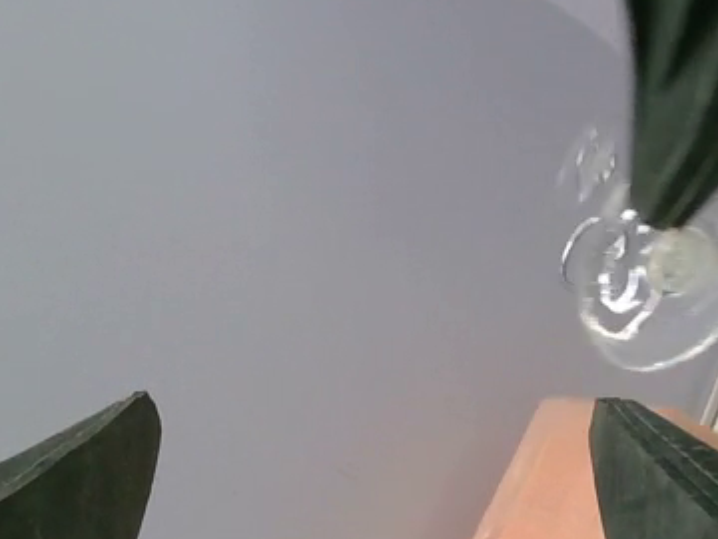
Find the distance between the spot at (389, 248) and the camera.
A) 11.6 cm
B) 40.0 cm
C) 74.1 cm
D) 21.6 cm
C
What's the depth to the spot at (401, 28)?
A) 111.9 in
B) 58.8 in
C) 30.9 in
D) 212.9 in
C
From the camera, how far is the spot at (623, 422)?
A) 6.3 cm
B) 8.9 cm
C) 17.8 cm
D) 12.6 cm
D
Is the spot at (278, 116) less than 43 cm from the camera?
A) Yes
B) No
B
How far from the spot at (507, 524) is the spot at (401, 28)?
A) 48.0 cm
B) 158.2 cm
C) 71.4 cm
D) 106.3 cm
A
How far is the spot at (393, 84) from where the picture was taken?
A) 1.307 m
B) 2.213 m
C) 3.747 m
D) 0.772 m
D
